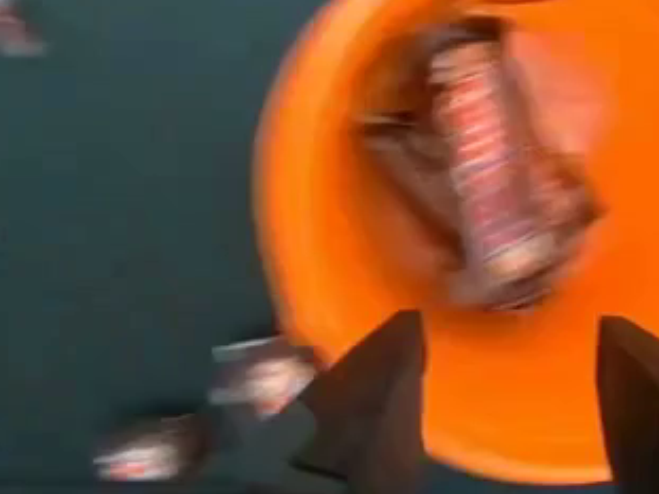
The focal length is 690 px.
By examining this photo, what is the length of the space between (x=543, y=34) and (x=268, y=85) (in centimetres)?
10.2

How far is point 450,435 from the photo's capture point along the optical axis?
16.5cm

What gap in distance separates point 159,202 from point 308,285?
0.128m

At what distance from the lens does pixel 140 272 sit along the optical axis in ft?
0.907

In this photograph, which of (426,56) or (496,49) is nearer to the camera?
(496,49)

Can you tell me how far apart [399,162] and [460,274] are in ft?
0.150

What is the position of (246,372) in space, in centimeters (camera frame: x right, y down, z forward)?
(-2.9, 4.6, 26.5)

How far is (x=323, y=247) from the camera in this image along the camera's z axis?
16.4 cm

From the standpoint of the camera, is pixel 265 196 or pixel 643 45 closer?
pixel 643 45

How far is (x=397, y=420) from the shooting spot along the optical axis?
0.264ft

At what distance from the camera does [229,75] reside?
26.0 cm

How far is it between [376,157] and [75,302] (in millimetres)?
127

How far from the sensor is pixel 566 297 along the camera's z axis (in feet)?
0.743

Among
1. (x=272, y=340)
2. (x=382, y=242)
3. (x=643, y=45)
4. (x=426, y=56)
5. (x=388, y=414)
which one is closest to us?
(x=388, y=414)

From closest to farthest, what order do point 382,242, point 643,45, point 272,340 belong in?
point 643,45 < point 382,242 < point 272,340

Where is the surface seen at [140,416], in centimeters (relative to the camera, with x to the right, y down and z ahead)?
(-7.2, 6.6, 28.8)

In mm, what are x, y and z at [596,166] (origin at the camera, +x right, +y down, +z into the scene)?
(91, -28, 224)

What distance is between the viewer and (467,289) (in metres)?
0.239

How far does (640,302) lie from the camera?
205mm

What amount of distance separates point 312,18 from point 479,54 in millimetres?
76

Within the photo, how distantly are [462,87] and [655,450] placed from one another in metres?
0.149

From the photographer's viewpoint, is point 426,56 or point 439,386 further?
point 426,56

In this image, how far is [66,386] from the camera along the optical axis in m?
0.287
